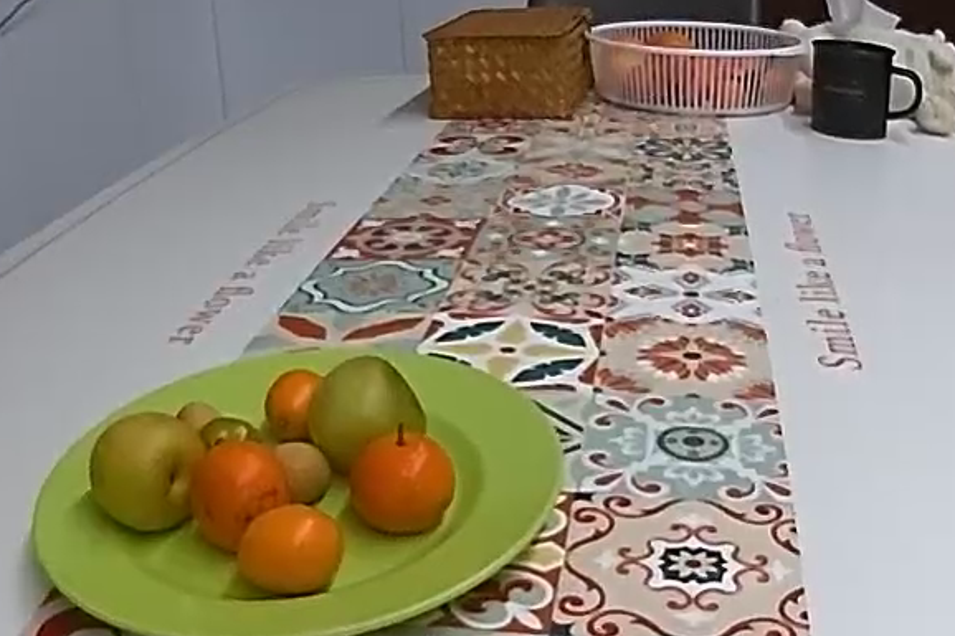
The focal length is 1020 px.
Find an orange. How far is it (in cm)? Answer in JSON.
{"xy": [289, 549], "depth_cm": 35.7}
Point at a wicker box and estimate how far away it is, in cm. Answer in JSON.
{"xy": [501, 63], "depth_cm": 101.9}
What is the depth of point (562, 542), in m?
0.398
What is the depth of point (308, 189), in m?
0.855
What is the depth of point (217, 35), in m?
2.078
